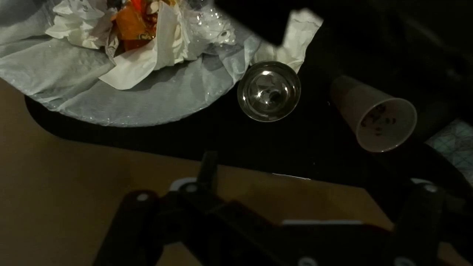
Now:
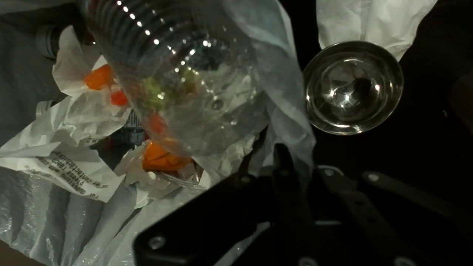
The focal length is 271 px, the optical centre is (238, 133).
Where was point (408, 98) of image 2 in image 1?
[306, 95]
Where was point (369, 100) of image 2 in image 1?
[282, 98]
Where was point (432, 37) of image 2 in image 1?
[314, 57]
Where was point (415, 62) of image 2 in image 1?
[307, 72]
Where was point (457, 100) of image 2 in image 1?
[332, 95]
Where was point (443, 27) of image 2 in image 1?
[320, 50]
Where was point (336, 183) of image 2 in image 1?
on the gripper
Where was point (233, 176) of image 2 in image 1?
on the gripper
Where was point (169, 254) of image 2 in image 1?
on the gripper
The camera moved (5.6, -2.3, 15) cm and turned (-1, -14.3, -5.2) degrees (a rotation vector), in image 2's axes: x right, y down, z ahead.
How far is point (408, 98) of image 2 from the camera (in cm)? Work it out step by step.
In image 1: (306, 95)
Lens distortion: small
With the camera's turn undone = (306, 95) rotated by (1, 14.3, 5.2) degrees = (389, 96)
Parallax in x = 389 - 408 = -19 px
Pixels from centre = 389 - 238 = 151 px
Depth = (focal length * move right - pixels from centre * move ahead) / parallax = (271 * 5.6 - 151 * 15) / (-19) = (1517.6 - 2265) / (-19) = -747.4 / (-19) = 39.3 cm
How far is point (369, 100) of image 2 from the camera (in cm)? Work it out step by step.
In image 1: (282, 98)
Lens distortion: small
With the camera's turn undone = (282, 98) rotated by (1, 14.3, 5.2) degrees = (360, 98)
Parallax in x = 360 - 369 = -9 px, too small to triangulate
Estimated depth ≈ 34.7 cm
